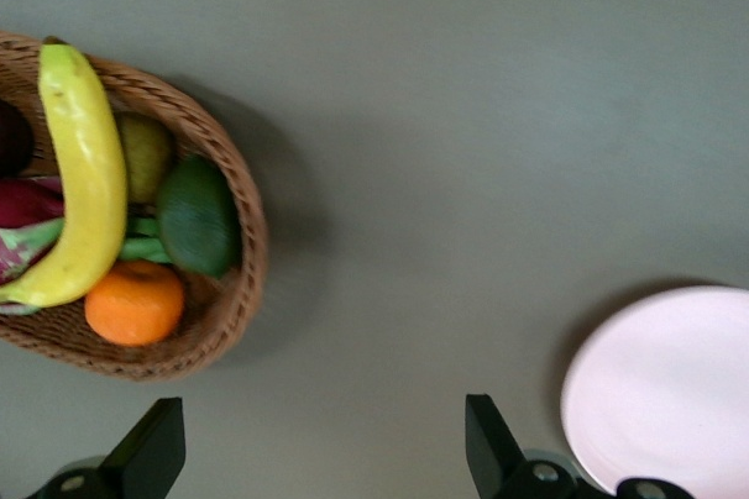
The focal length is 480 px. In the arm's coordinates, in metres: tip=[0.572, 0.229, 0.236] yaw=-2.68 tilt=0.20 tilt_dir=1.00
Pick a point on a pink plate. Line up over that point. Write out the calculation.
Pink plate: at (670, 389)
Where the gripper would land: (389, 240)
Error right in the image: about 0.227 m
Error up in the image: about -0.115 m
Image right, in the arm's axes = (cos(yaw), sin(yaw)) = (cos(-2.68), sin(-2.68)) = (-0.895, -0.445)
Image up, in the arm's axes = (-sin(yaw), cos(yaw)) = (0.445, -0.895)
Move = error right * image right + error up * image up = 0.227 * (-0.895, -0.445) + (-0.115) * (0.445, -0.895) = (-0.254, 0.002) m
Goal = tip + move = (0.572, 0.229) + (-0.254, 0.002) = (0.318, 0.231) m
Distance to move = sqrt((-0.254)^2 + 0.002^2) = 0.254 m
Already lined up (within 0.02 m)? 0.254 >= 0.02, so no
